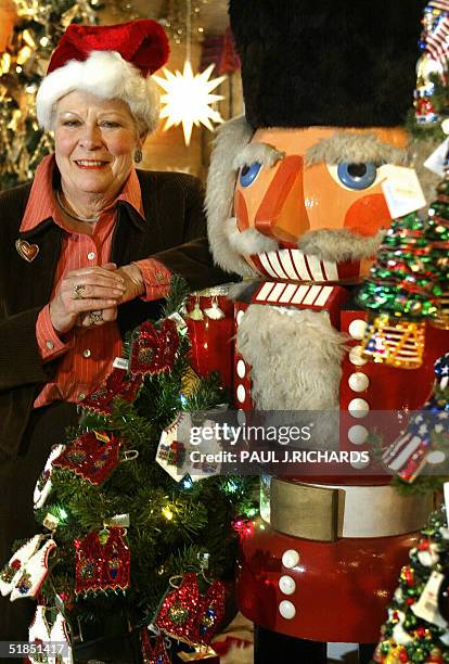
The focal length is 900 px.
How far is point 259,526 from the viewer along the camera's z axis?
55.0 inches

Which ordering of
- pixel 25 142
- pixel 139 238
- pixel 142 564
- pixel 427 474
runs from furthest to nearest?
pixel 25 142
pixel 139 238
pixel 142 564
pixel 427 474

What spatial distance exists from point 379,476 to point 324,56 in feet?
1.90

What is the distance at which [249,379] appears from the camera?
4.35 feet

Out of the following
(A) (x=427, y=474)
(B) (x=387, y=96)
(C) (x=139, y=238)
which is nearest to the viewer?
(A) (x=427, y=474)

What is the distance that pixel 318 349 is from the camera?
1218mm

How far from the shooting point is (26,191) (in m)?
1.76

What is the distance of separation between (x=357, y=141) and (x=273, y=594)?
661 millimetres

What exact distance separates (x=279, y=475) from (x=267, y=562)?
0.14 metres

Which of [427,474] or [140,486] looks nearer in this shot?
[427,474]

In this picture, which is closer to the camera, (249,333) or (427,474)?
(427,474)

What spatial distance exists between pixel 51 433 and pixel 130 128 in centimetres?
59

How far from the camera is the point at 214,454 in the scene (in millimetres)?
1396

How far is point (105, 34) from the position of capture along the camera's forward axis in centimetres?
169

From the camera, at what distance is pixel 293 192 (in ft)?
4.04

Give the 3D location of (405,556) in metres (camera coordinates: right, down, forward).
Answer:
(0.26, 0.32, 1.29)

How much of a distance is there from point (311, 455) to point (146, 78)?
0.84m

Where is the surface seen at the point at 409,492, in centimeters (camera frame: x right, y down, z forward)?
(20, 17, 97)

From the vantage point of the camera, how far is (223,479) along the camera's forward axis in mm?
1476

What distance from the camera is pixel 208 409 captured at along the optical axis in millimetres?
1405

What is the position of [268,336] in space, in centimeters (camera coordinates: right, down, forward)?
(6, 1, 127)

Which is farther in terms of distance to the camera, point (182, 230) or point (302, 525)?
point (182, 230)

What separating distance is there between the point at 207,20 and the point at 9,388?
1.89 m
